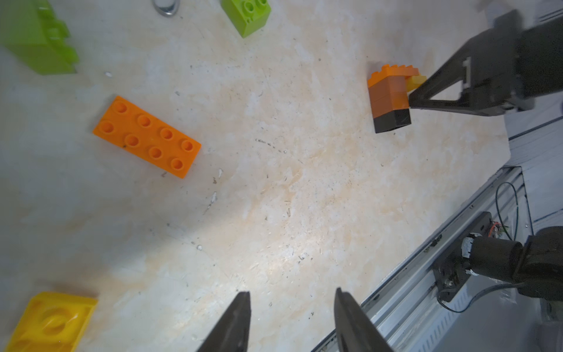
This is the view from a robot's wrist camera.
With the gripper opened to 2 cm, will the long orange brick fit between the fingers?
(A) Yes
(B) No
B
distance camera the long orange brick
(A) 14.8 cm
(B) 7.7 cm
A
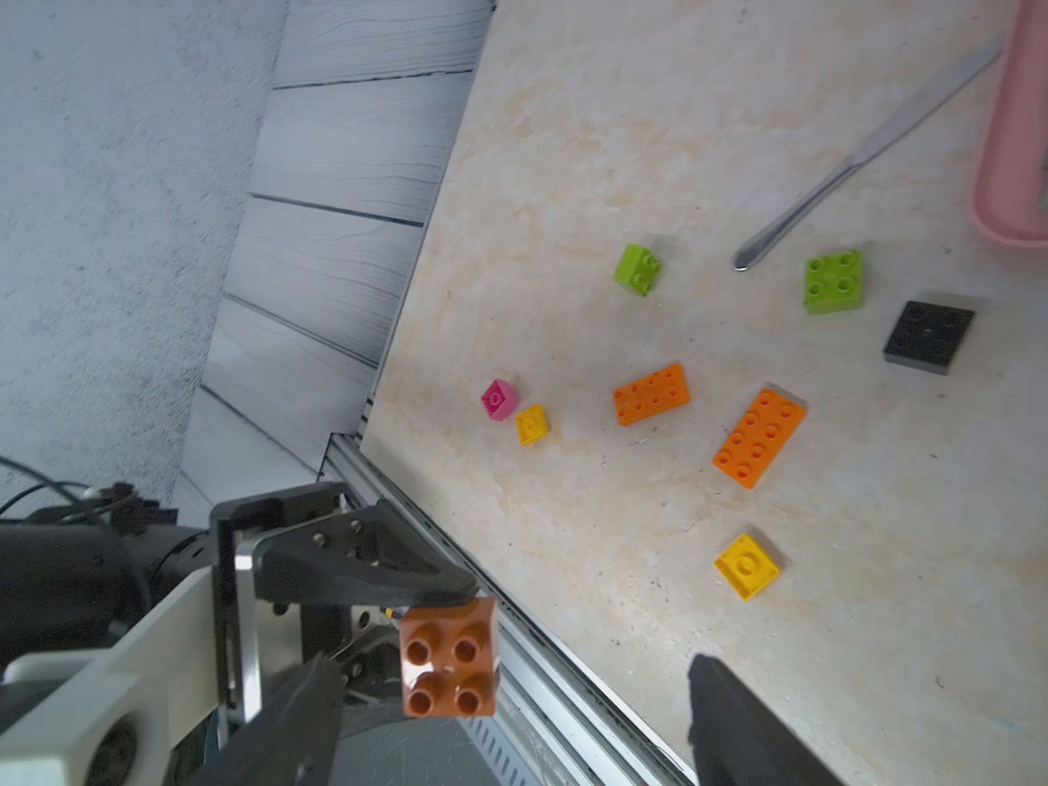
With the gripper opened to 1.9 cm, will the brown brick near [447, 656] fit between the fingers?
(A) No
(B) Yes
A
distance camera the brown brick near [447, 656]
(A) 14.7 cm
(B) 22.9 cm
A
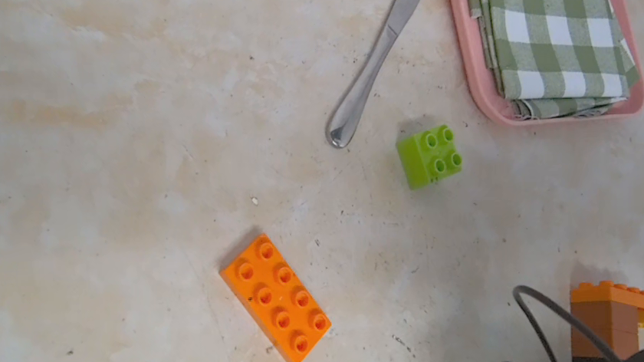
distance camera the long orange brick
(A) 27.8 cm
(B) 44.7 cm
A
